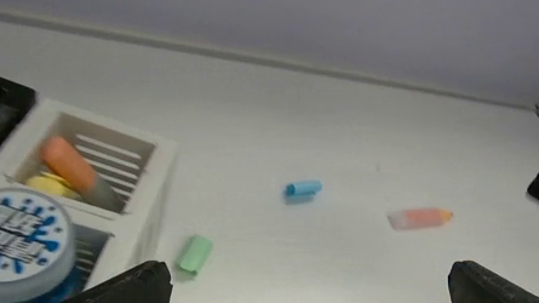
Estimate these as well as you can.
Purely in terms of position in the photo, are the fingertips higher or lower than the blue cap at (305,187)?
Lower.
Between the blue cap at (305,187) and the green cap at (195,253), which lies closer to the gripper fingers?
The green cap.
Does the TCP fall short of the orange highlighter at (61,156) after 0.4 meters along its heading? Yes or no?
No.
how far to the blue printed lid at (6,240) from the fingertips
About 0.192 meters.
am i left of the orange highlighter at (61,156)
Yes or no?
No.
